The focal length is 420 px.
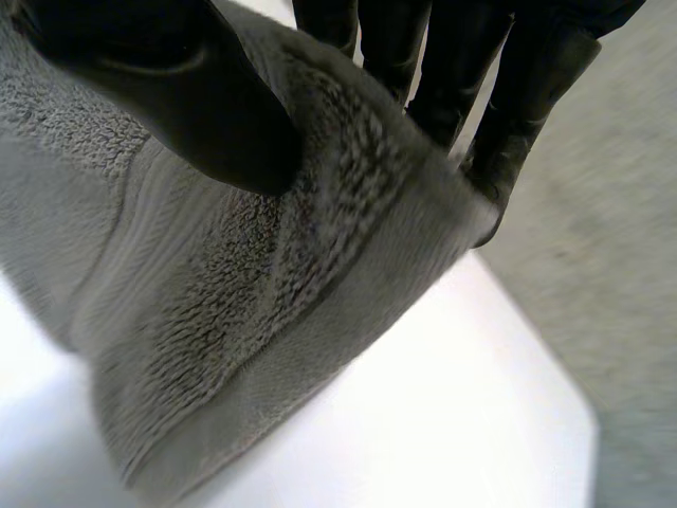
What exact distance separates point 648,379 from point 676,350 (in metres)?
0.057

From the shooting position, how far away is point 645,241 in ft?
1.871

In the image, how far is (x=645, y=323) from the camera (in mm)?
591

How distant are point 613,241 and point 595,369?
0.203 m

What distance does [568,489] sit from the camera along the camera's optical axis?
1.665ft

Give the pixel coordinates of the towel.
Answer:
(242, 307)

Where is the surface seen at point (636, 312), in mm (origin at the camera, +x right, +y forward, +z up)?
(434, 594, -90)

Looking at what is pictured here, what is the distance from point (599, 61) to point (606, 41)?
0.97 inches

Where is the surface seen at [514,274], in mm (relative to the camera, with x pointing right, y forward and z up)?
(294, 679, -39)

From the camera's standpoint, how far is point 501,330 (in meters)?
0.622

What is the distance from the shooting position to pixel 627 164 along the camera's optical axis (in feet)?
1.847

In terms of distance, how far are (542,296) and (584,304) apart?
0.059 metres

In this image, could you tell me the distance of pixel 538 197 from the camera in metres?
0.635

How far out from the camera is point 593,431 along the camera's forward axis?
0.626m

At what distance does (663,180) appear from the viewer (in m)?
0.545
